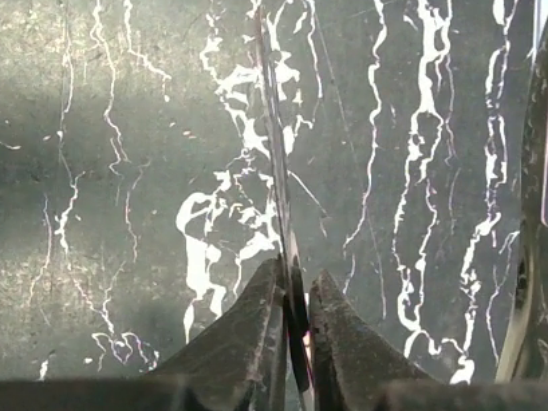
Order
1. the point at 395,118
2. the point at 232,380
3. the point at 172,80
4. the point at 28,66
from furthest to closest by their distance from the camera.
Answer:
the point at 395,118 → the point at 172,80 → the point at 28,66 → the point at 232,380

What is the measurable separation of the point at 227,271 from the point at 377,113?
11.8 centimetres

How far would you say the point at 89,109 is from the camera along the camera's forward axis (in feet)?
0.812

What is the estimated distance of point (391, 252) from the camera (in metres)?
0.336

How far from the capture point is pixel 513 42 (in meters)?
0.355

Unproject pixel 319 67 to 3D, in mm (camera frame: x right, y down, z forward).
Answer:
(24, -70, 294)

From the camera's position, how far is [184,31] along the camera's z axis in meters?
0.261

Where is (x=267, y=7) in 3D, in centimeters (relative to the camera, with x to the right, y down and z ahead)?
(-0.3, -9.4, 27.6)

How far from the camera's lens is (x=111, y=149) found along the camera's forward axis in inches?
10.01

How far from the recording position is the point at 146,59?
25.5 centimetres

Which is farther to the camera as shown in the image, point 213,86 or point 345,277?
point 345,277

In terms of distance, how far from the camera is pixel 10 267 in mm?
243

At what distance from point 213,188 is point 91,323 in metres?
0.082

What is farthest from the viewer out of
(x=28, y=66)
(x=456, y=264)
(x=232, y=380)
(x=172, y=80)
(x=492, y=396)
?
(x=456, y=264)

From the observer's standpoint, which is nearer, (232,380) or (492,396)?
(492,396)

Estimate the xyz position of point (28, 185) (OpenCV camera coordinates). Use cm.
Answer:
(-9.9, -0.8, 24.2)

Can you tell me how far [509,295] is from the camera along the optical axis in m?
0.391

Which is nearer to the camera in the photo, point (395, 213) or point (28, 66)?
point (28, 66)

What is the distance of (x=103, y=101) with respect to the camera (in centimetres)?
25.0

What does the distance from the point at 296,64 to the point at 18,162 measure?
0.135 m

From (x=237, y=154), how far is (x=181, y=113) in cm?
3.4

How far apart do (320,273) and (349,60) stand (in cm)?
11.4

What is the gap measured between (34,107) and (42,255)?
0.061 metres
